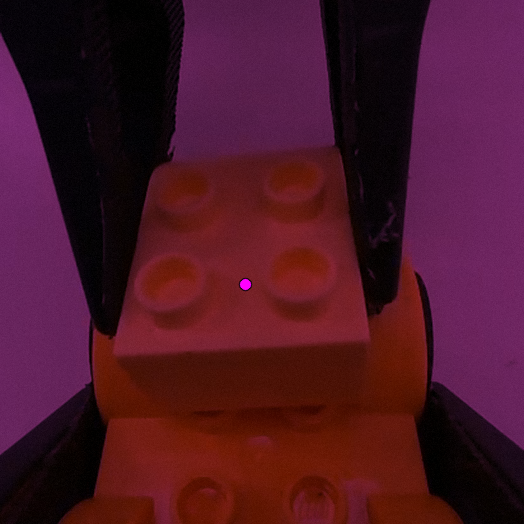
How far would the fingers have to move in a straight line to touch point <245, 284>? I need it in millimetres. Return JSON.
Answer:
{"value_mm": 39}
